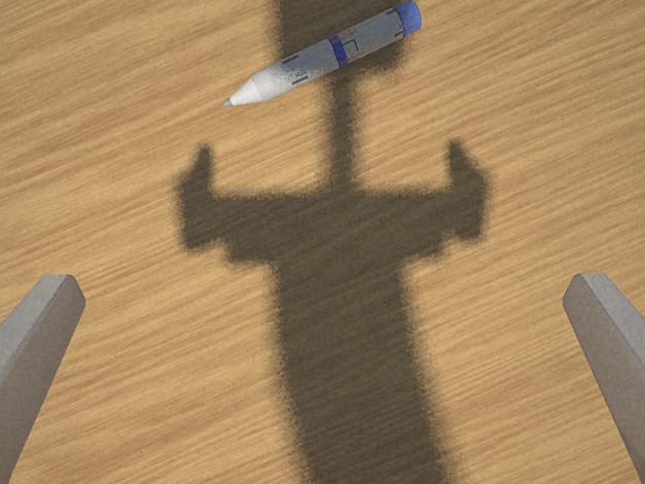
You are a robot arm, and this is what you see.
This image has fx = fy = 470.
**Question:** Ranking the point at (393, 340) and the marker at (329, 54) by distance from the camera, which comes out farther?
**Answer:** My answer is the point at (393, 340).

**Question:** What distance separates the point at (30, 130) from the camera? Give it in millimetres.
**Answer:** It's roughly 246 mm from the lens.

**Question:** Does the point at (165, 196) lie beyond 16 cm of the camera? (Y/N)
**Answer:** Y

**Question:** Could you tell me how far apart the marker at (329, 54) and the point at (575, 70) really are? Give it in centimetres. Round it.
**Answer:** It comes to 14 cm.

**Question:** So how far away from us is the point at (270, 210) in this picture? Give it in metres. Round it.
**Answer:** Roughly 0.26 m from the viewpoint.

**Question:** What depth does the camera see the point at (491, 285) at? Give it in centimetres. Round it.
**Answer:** Approximately 29 cm.

